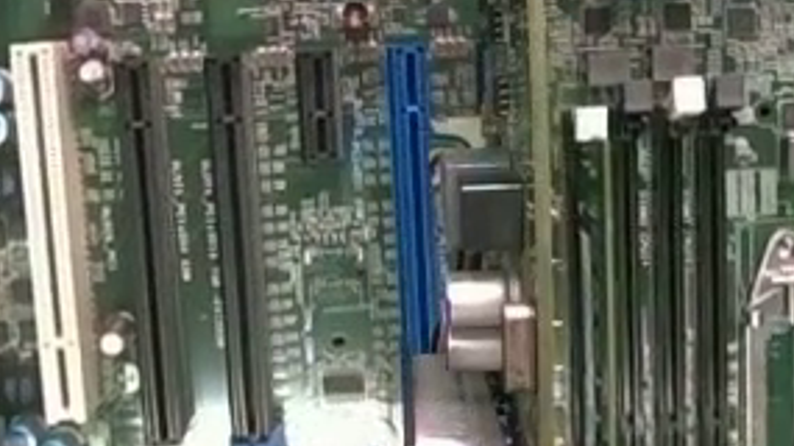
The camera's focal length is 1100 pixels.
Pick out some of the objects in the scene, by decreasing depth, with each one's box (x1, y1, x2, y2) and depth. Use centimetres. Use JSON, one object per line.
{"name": "black memory slot", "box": [114, 61, 195, 446], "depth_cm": 25.8}
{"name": "blue expansion slot", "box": [384, 39, 440, 374], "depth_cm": 24.9}
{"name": "black memory slot", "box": [203, 59, 276, 440], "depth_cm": 24.8}
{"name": "black expansion slot", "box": [295, 50, 343, 164], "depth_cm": 24.5}
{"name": "white expansion slot", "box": [11, 42, 100, 424], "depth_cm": 24.1}

